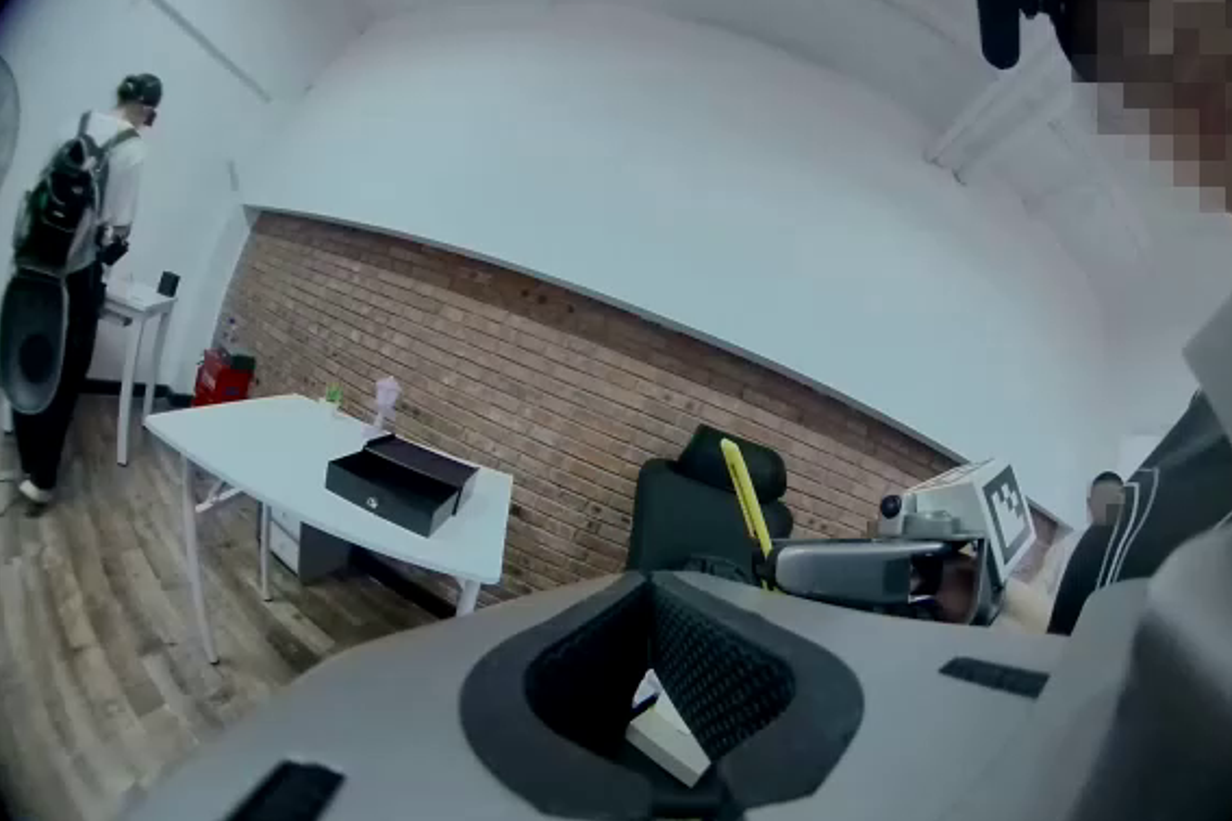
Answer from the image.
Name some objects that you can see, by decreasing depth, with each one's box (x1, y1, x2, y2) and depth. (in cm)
1. black office chair: [626, 426, 793, 582], 90.5 cm
2. black open box: [326, 434, 478, 536], 61.8 cm

